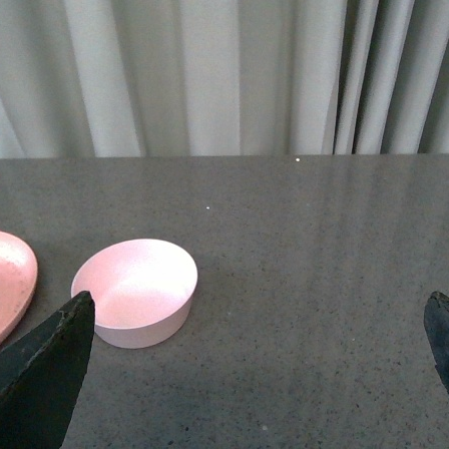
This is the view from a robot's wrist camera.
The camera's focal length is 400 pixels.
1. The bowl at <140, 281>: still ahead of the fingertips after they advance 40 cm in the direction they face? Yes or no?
No.
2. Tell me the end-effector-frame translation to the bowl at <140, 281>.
Move 106 mm left, 221 mm down and 275 mm forward.
